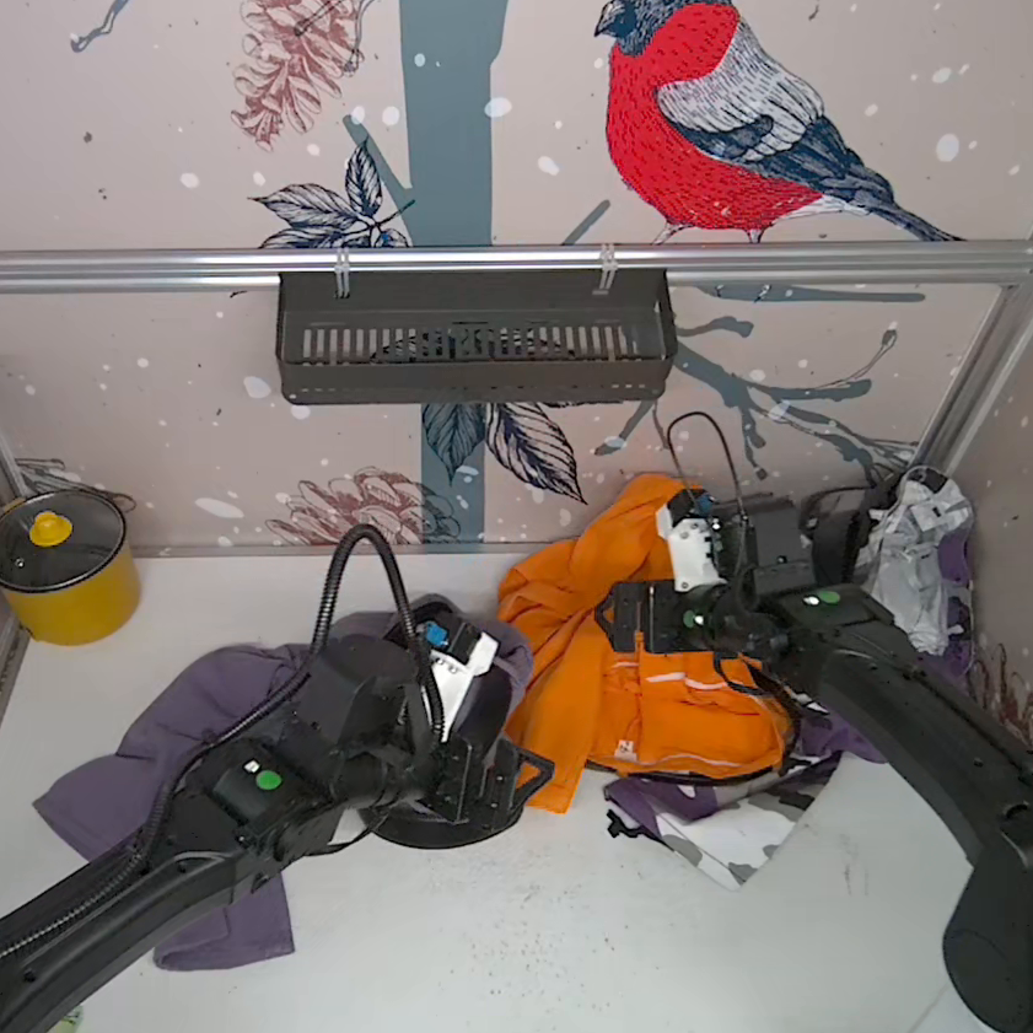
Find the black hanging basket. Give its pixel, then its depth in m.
(351, 338), 1.082 m
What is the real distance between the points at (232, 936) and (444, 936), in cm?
20.9
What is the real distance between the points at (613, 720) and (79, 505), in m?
0.712
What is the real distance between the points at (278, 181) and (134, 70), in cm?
15.9
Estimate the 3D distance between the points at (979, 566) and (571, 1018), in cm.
72.4
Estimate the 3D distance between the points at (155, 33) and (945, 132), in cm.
75.8
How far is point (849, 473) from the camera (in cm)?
119.4
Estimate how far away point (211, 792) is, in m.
0.547
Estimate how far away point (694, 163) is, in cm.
90.1
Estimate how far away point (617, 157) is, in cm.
90.2
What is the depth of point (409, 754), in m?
0.647
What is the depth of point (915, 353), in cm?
104.6
